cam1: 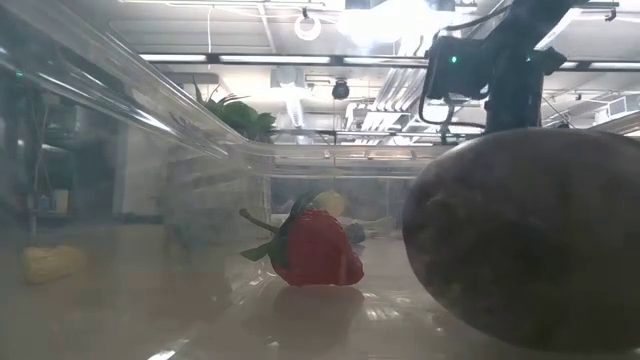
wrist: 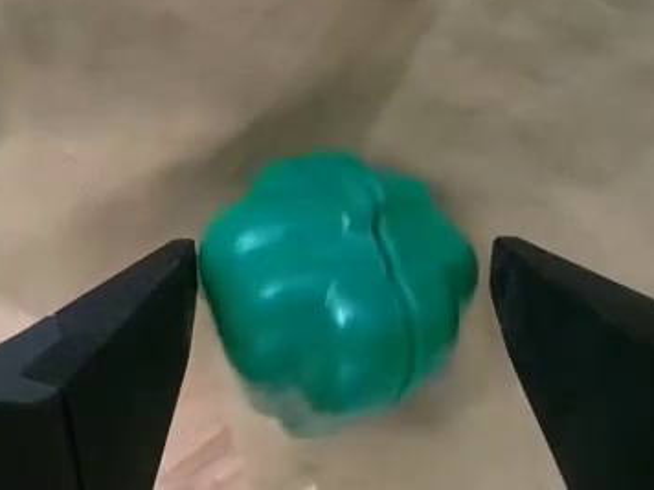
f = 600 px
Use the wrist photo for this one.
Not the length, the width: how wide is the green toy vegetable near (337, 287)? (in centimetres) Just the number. 4.5
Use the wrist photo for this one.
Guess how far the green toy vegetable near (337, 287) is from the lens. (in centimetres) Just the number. 9.1
